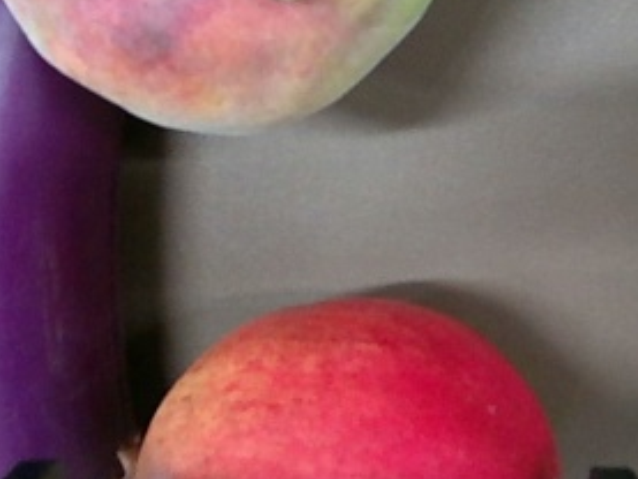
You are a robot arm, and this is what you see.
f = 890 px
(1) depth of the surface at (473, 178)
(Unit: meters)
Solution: about 0.182 meters
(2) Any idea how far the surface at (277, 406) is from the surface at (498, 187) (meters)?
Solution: about 0.067 meters
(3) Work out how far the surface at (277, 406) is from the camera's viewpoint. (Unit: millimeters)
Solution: about 146 millimeters
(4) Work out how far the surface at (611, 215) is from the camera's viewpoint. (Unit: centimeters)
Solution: about 17.4 centimeters
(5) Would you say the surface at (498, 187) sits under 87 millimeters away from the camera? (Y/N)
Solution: N
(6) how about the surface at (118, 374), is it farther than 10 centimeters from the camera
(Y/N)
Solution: Y
